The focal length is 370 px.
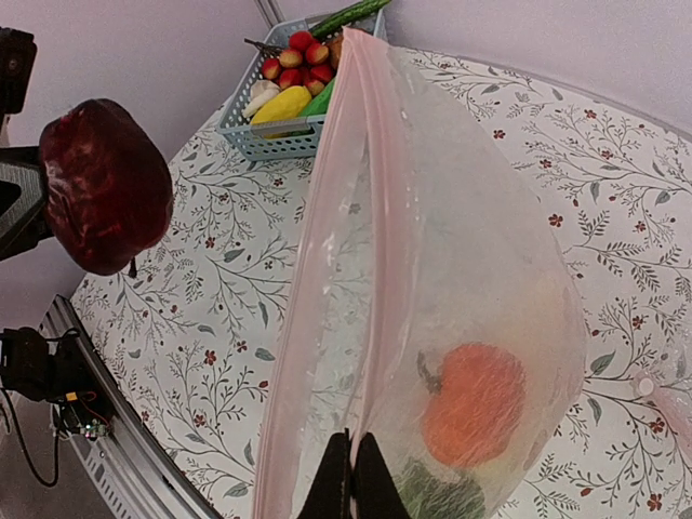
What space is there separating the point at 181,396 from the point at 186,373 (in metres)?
0.029

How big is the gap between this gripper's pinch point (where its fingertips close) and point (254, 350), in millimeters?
325

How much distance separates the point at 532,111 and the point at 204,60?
0.602 meters

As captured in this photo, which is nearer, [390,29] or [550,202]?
[550,202]

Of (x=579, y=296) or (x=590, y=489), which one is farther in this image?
(x=579, y=296)

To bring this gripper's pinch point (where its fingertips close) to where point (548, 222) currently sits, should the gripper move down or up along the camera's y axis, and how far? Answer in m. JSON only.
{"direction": "up", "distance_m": 0.091}

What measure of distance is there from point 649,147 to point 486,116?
0.771 feet

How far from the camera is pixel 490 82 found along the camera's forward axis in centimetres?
47.8

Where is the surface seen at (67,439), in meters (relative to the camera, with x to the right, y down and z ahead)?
(-0.437, 0.283, 0.411)

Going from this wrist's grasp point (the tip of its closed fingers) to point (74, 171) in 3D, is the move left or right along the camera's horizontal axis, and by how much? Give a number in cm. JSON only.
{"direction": "left", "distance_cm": 12.1}

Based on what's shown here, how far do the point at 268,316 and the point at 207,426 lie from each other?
149mm

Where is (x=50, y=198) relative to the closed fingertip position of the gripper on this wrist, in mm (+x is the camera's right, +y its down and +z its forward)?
(-136, -79, 34)

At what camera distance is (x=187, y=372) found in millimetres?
408

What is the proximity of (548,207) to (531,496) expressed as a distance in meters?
0.301

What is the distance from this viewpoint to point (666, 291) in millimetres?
287

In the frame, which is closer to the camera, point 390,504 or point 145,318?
point 390,504

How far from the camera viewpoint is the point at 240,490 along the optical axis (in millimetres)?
326

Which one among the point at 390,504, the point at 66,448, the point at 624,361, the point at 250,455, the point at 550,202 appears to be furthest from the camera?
the point at 66,448

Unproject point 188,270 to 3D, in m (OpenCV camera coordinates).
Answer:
(-0.220, 0.018, 0.479)

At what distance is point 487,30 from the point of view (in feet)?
1.532

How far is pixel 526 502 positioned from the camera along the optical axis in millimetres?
252

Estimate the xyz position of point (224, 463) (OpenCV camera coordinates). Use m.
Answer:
(-0.134, 0.224, 0.344)

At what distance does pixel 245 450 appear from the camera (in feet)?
1.135

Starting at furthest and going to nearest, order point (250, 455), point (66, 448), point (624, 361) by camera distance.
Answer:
point (66, 448), point (250, 455), point (624, 361)

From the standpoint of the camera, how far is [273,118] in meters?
0.484

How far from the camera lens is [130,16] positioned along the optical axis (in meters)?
0.464

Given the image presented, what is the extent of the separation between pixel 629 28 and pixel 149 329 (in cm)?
76.5
